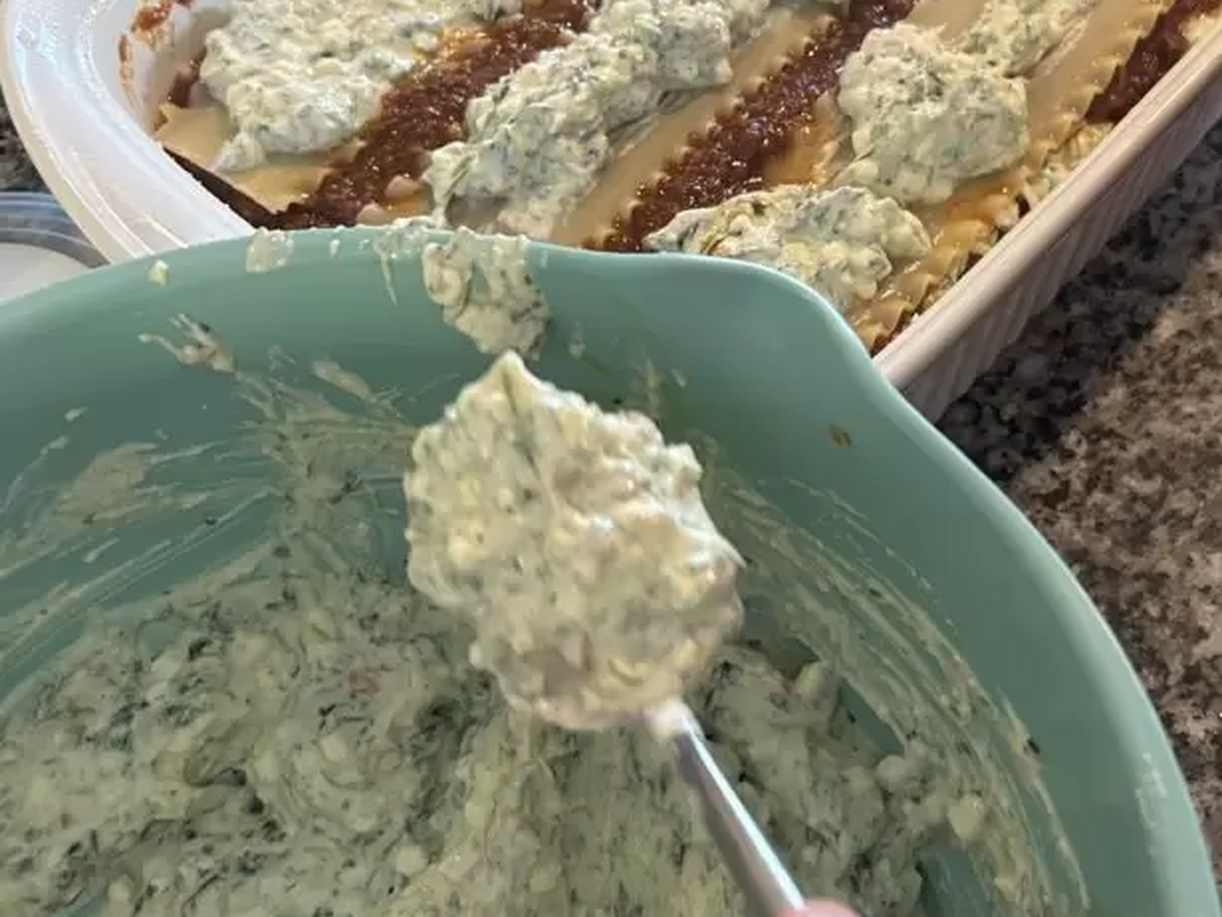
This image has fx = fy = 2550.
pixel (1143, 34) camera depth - 62.7 cm
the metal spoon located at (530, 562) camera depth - 45.5 cm
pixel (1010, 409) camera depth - 58.3 cm
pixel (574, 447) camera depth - 44.8 cm
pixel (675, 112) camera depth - 62.6 cm
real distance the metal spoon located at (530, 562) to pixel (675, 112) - 19.6 cm
